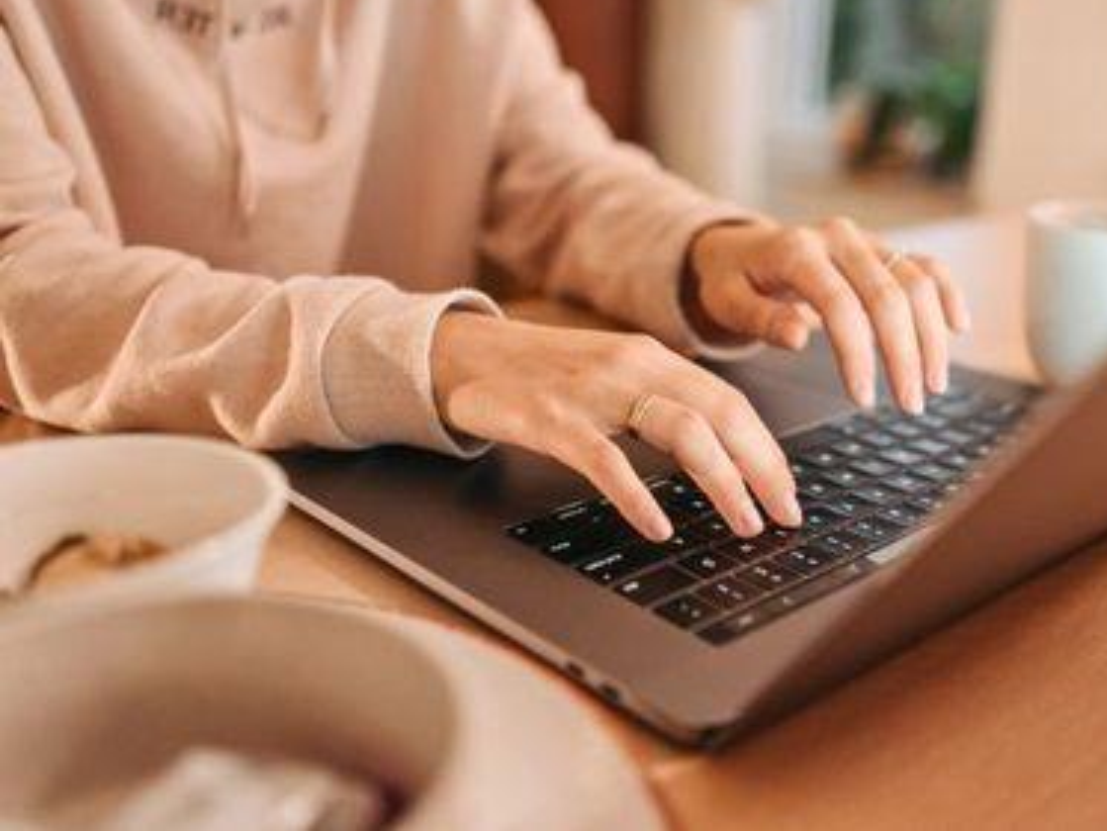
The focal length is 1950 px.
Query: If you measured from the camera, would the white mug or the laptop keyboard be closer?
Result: The laptop keyboard
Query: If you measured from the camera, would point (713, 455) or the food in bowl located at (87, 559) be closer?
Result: The food in bowl located at (87, 559)
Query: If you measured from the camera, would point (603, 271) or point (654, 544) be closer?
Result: Point (654, 544)
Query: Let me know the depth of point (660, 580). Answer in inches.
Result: About 31.9 inches
